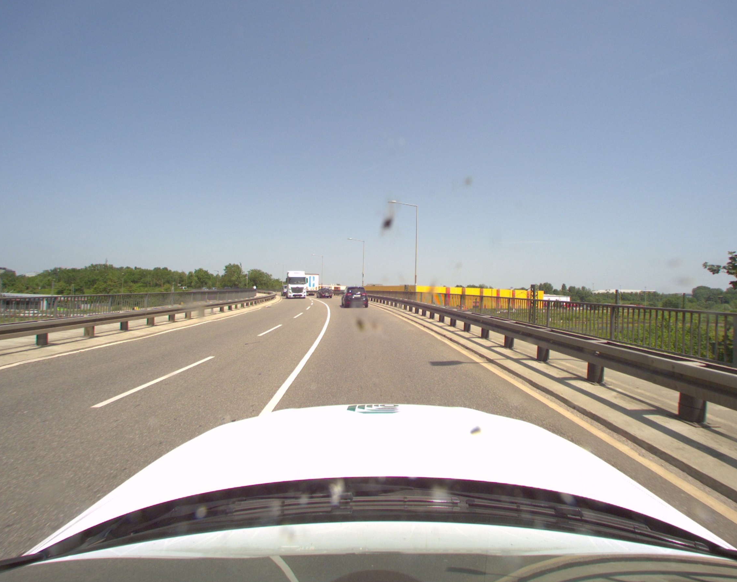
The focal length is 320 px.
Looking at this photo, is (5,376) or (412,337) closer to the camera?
(5,376)

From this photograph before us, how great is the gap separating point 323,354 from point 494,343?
4141mm

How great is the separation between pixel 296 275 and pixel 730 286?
133ft

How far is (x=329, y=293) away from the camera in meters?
43.4

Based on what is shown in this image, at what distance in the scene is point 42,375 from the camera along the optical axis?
5.69 m

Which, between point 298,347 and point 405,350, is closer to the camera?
point 405,350

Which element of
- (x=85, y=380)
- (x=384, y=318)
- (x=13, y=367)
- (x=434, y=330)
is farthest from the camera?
(x=384, y=318)

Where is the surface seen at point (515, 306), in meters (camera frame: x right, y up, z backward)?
(5.69, -0.59, -12.28)

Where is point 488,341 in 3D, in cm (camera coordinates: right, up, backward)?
(304, -125, -805)

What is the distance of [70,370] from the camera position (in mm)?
6013

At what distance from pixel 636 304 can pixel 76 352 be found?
12906mm

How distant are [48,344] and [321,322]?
8212 millimetres

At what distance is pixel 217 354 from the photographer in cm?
722

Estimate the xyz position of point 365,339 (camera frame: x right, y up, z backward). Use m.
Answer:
(-0.09, -1.35, -9.04)

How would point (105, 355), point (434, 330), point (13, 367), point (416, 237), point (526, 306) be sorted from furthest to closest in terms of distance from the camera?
point (416, 237) → point (526, 306) → point (434, 330) → point (105, 355) → point (13, 367)

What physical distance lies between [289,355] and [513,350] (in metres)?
4.94

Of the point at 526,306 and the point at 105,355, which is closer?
the point at 105,355

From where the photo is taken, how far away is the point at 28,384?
5.08 metres

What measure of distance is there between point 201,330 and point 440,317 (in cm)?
897

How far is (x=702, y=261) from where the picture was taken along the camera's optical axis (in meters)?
9.02

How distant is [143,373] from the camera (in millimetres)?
5642

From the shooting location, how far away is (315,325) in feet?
40.8

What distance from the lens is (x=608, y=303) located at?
7.79 metres
